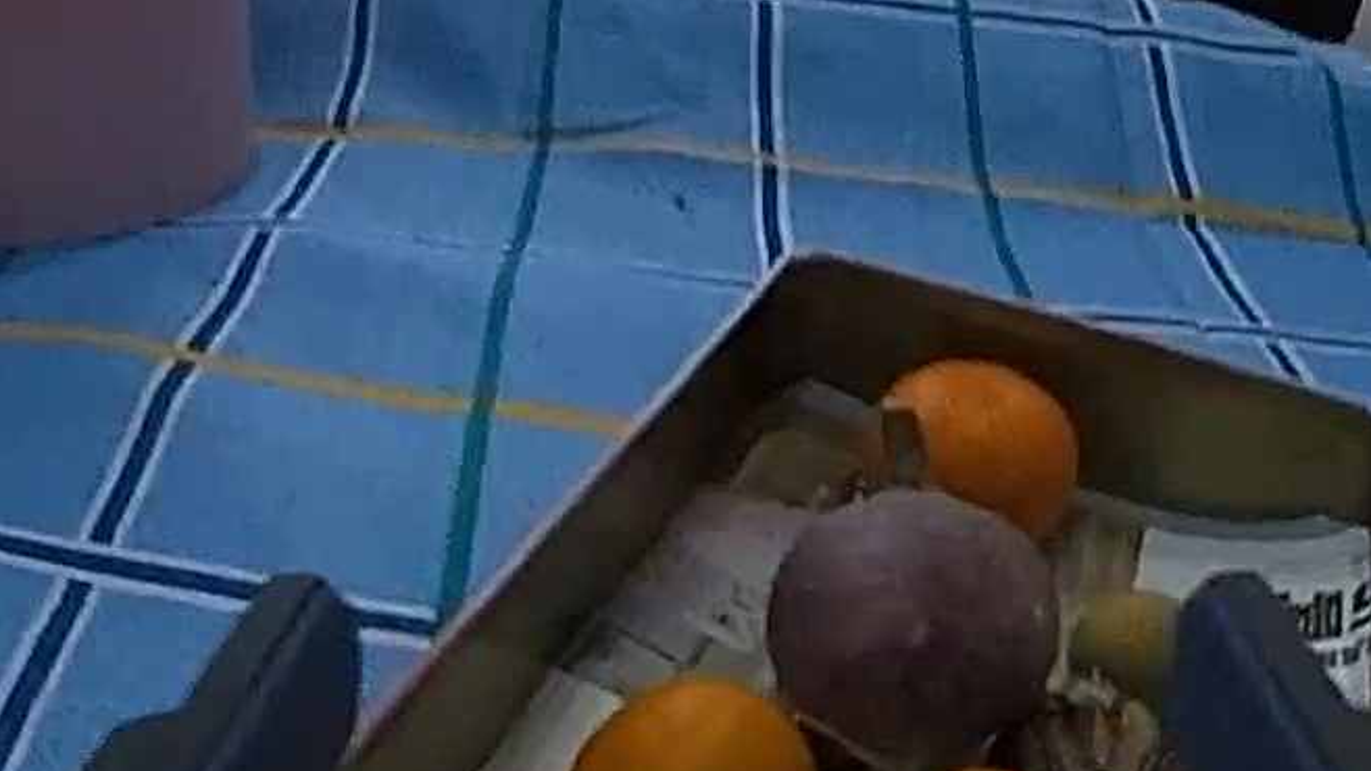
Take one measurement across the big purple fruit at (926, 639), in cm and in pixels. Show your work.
Real size ≈ 5.0 cm
Endpoints: (792, 540), (1030, 716)
Size in the image = sqrt((1030 - 792)^2 + (716 - 540)^2) = 296 px
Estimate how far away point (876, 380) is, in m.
0.31
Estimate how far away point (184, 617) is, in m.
0.22
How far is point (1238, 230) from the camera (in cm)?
44.8
